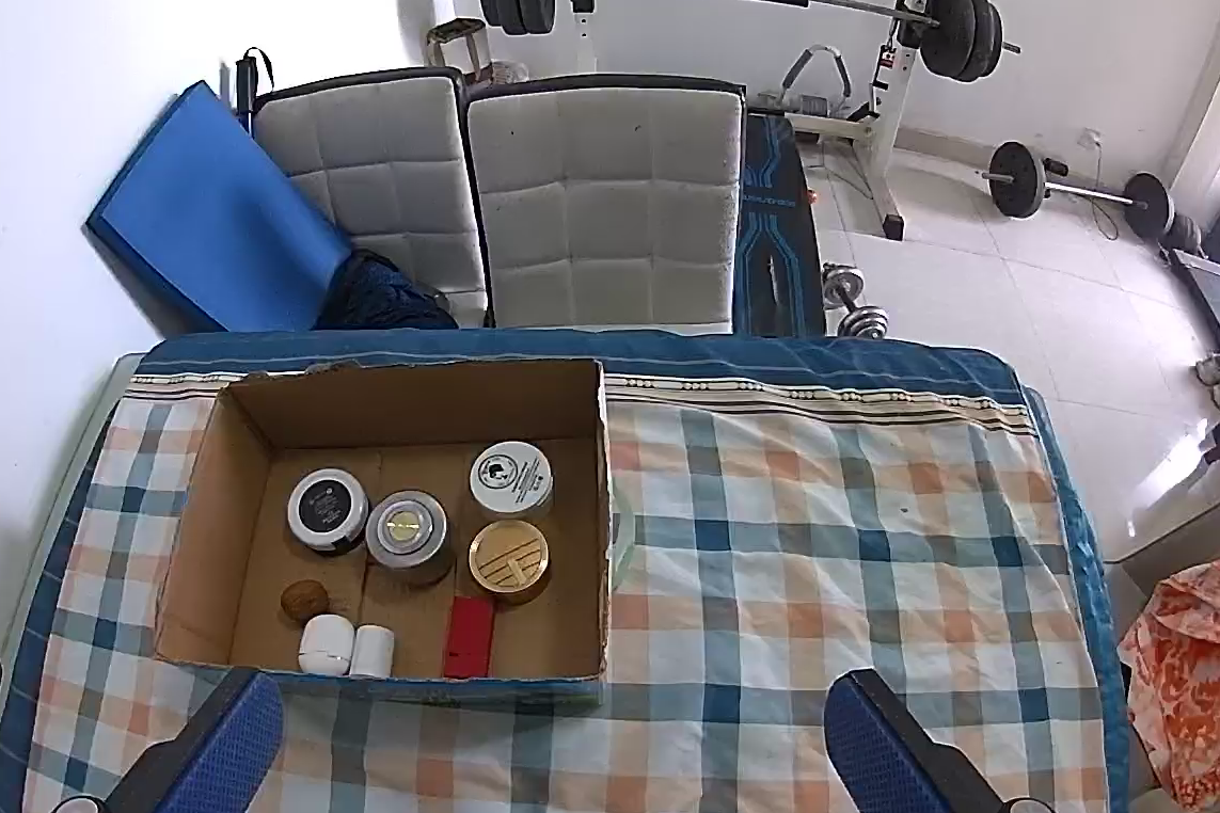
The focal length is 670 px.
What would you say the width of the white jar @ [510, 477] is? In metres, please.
Approximately 0.068 m.
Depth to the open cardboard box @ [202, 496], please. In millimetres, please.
Approximately 507 mm.
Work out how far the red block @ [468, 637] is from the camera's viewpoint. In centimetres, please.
Approximately 49.9 cm.
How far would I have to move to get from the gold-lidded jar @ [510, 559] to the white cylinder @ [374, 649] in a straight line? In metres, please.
Approximately 0.127 m.
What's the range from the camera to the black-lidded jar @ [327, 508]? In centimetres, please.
Approximately 55.0 cm.
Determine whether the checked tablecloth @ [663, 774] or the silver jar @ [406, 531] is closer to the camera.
The checked tablecloth.
